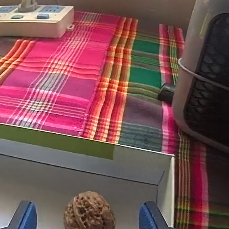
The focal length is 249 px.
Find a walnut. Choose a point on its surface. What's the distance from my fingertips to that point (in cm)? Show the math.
Where the fingertips would meet: pixel (87, 213), depth: about 12.9 cm
Walnut: pixel (88, 216), depth: about 12.9 cm
Ahead = object depth - fingertip depth = 12.9 - 12.9 = 0.0 cm
Right of the fingertips: about 0.1 cm
Down from the fingertips: about 0.2 cm
Distance = sqrt(ahead^2 + right^2 + down^2) = sqrt(0.0^2 + 0.1^2 + 0.2^2) = 0.2 cm
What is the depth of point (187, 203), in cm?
16.4
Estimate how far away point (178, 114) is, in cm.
19.0
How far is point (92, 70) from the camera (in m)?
0.27
